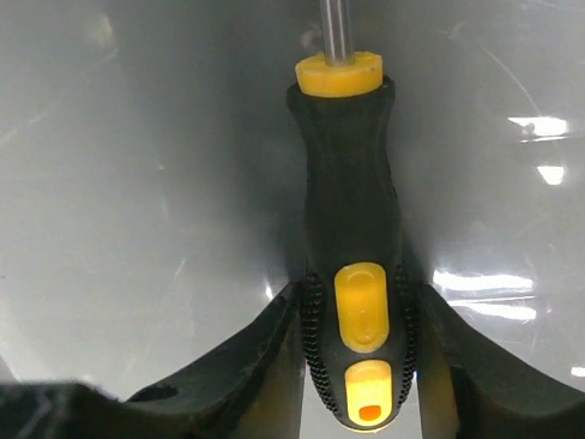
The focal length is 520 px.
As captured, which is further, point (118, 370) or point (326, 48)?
point (118, 370)

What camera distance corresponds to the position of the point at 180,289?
0.517ft

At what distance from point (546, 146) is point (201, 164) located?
0.085 metres

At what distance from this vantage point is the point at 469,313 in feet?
0.492

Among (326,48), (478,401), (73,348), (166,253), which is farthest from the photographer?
(73,348)

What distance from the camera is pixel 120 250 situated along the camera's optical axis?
152 mm

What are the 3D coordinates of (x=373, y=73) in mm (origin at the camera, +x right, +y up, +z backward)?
(16, 28, -98)

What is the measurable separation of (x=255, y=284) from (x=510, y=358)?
3.27 inches

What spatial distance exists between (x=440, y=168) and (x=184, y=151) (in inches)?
2.48

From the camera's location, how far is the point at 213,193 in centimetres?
13.7

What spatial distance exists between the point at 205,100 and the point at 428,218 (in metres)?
0.062

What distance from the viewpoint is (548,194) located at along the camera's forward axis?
4.89 inches

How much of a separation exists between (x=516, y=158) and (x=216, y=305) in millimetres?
96

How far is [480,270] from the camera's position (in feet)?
0.461

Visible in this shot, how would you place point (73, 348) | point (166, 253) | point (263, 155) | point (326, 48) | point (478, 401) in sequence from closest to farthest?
point (478, 401)
point (326, 48)
point (263, 155)
point (166, 253)
point (73, 348)

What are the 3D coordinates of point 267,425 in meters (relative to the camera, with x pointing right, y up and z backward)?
(-0.003, -0.031, -0.078)

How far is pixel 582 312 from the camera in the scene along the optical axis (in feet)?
0.475

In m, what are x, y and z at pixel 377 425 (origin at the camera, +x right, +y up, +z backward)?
(0.023, -0.055, -0.135)

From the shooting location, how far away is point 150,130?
0.129 meters

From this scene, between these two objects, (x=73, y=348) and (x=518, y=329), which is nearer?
(x=518, y=329)

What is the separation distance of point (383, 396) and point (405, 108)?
0.234ft

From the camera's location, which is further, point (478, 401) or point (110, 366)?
point (110, 366)

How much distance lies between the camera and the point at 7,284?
0.544ft
